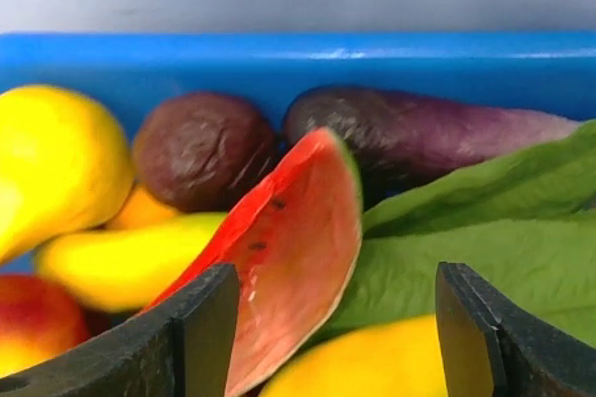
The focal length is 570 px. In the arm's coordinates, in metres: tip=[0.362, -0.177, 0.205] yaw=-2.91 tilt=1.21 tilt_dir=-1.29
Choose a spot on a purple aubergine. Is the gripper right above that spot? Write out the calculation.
Purple aubergine: pixel (415, 136)
Spot straight below the gripper: (371, 315)
Offset right in the image ≈ 0.021 m
Offset up in the image ≈ 0.070 m
Image right, in the arm's axes = (cos(yaw), sin(yaw)) = (cos(-2.91), sin(-2.91)) = (-0.973, -0.230)
Image up, in the arm's axes = (-sin(yaw), cos(yaw)) = (0.230, -0.973)
Move = offset right · image right + offset up · image up = 0.021 · (-0.973, -0.230) + 0.070 · (0.230, -0.973) = (-0.004, -0.073) m
Goal = tip + move = (0.362, -0.177) + (-0.004, -0.073) = (0.358, -0.250) m
Distance to move = √((-0.004)² + (-0.073)²) = 0.073 m
Lined up (within 0.02 m)? 0.073 ≥ 0.02, so no
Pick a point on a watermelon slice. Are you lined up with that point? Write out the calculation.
Watermelon slice: pixel (288, 234)
Spot straight below the gripper: (371, 315)
Offset right in the image ≈ -0.021 m
Offset up in the image ≈ 0.019 m
Image right, in the arm's axes = (cos(yaw), sin(yaw)) = (cos(-2.91), sin(-2.91)) = (-0.973, -0.230)
Image up, in the arm's axes = (-sin(yaw), cos(yaw)) = (0.230, -0.973)
Move = offset right · image right + offset up · image up = -0.021 · (-0.973, -0.230) + 0.019 · (0.230, -0.973) = (0.025, -0.014) m
Goal = tip + move = (0.362, -0.177) + (0.025, -0.014) = (0.387, -0.191) m
Distance to move = √(0.025² + (-0.014)²) = 0.029 m
Lined up (within 0.02 m)? 0.029 ≥ 0.02, so no
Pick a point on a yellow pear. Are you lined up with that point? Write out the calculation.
Yellow pear: pixel (47, 151)
Spot straight below the gripper: (371, 315)
Offset right in the image ≈ -0.136 m
Offset up in the image ≈ 0.069 m
Image right, in the arm's axes = (cos(yaw), sin(yaw)) = (cos(-2.91), sin(-2.91)) = (-0.973, -0.230)
Image up, in the arm's axes = (-sin(yaw), cos(yaw)) = (0.230, -0.973)
Move = offset right · image right + offset up · image up = -0.136 · (-0.973, -0.230) + 0.069 · (0.230, -0.973) = (0.148, -0.036) m
Goal = tip + move = (0.362, -0.177) + (0.148, -0.036) = (0.510, -0.213) m
Distance to move = √(0.148² + (-0.036)²) = 0.152 m
Lined up (within 0.02 m)? 0.152 ≥ 0.02, so no
